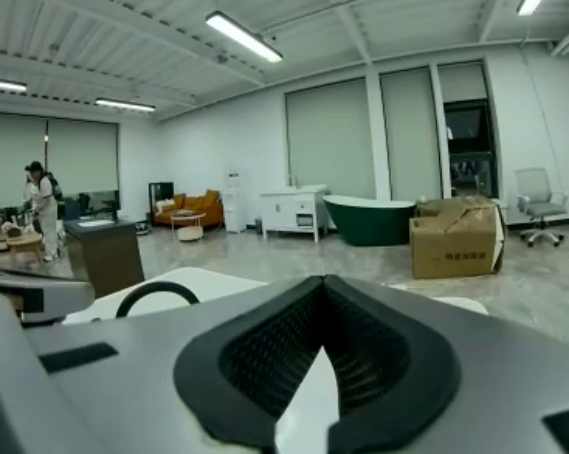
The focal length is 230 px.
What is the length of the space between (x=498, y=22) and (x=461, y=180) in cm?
237.4

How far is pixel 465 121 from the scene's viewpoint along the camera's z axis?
2549 mm

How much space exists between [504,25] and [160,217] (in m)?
7.319

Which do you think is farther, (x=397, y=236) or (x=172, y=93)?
(x=172, y=93)

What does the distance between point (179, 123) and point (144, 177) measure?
1640 mm

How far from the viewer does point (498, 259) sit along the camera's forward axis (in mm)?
1604

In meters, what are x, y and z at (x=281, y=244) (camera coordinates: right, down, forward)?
(-0.050, 0.262, 3.646)

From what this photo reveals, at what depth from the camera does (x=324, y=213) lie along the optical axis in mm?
3741

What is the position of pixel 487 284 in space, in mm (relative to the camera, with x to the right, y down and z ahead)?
(1644, 578, 1552)

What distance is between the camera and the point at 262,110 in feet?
13.521

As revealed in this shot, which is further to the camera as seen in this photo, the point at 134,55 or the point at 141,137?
the point at 141,137

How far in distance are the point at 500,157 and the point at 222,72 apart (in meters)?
4.687

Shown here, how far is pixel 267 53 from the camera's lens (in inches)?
91.22

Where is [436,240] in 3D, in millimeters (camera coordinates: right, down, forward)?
(1290, 174, 1785)

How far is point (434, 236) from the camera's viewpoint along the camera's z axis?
70.27 inches

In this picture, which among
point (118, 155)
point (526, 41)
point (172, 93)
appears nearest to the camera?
point (526, 41)

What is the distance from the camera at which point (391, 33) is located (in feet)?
7.258

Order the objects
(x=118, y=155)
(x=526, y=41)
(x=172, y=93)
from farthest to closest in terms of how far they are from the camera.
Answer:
(x=118, y=155)
(x=172, y=93)
(x=526, y=41)

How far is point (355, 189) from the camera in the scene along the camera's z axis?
11.904ft

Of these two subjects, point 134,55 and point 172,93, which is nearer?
point 134,55

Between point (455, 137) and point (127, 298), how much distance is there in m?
3.873

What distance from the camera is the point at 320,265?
105.48 inches

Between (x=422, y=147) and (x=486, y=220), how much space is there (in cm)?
186.4
